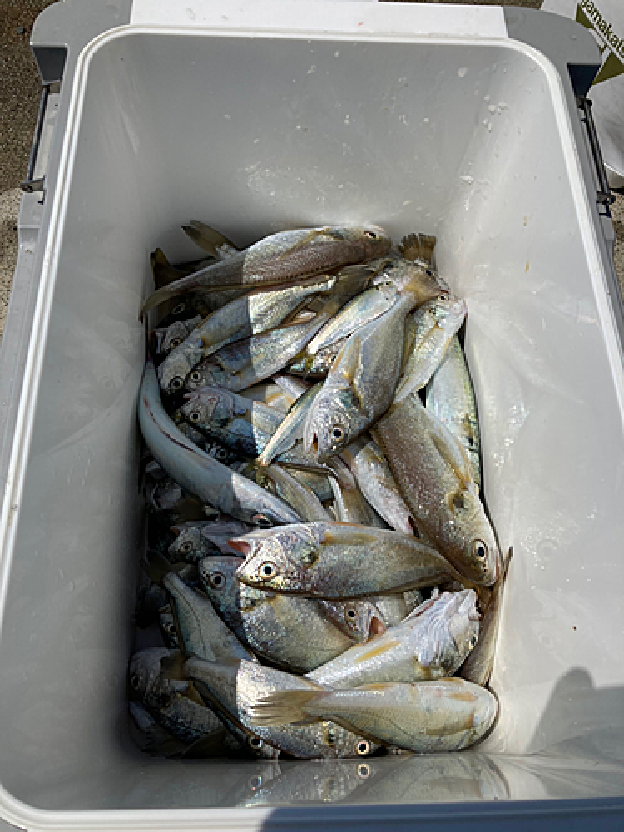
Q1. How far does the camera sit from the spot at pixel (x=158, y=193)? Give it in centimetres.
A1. Around 68.6cm.

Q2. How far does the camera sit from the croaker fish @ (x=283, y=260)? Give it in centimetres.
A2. Around 67.9cm.

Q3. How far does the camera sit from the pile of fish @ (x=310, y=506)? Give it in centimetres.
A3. Around 63.8cm.

